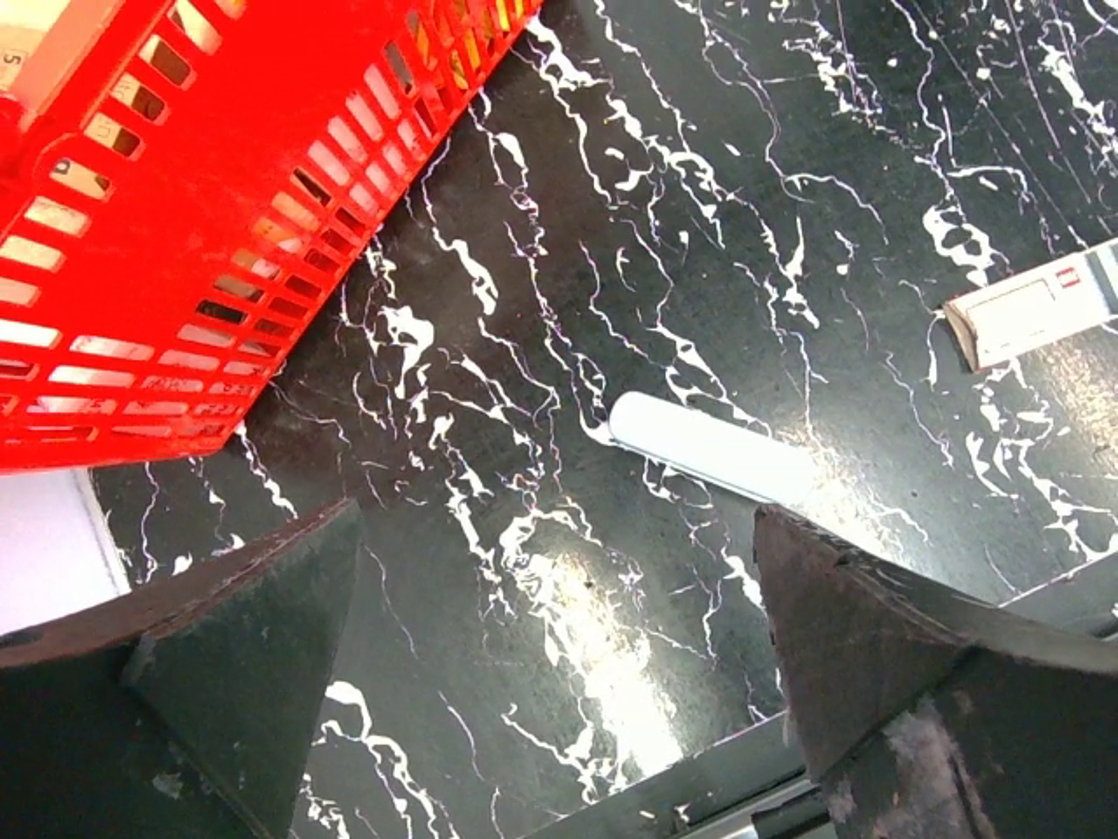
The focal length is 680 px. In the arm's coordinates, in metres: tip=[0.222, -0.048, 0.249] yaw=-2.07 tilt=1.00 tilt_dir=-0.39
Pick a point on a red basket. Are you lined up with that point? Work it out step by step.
Red basket: at (177, 263)
Spot straight below the gripper: (625, 514)
Offset right in the picture ~ -0.182 m
Offset up in the picture ~ 0.104 m
Picture right, in the arm's axes = (cos(yaw), sin(yaw)) = (cos(-2.07), sin(-2.07)) = (-0.479, -0.878)
Picture up, in the arm's axes = (-sin(yaw), cos(yaw)) = (0.878, -0.479)
Move = offset right * picture right + offset up * picture up = -0.182 * (-0.479, -0.878) + 0.104 * (0.878, -0.479) = (0.178, 0.110) m
Goal = tip + move = (0.222, -0.048) + (0.178, 0.110) = (0.400, 0.062) m
Distance to move = sqrt(0.178**2 + 0.110**2) = 0.209 m
Lined up (within 0.02 m)? 0.209 >= 0.02, so no
